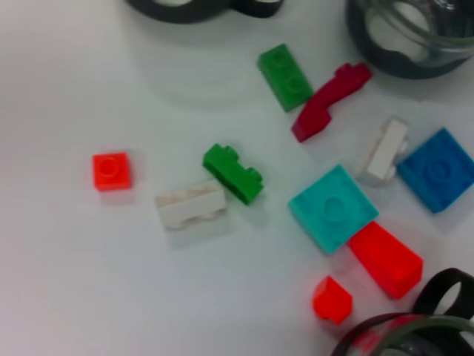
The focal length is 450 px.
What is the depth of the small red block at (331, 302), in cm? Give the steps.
Real span ≈ 1.9 cm
Edge pixels: (316, 288), (347, 316)
Apparent span = sqrt((347 - 316)^2 + (316 - 288)^2) = 42 px
Distance from the camera = focal length * real span / apparent span = 450 * 1.9 / 42 = 20.4 cm
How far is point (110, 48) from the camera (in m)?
0.234
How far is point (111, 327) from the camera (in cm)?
20.3
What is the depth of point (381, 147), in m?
0.225
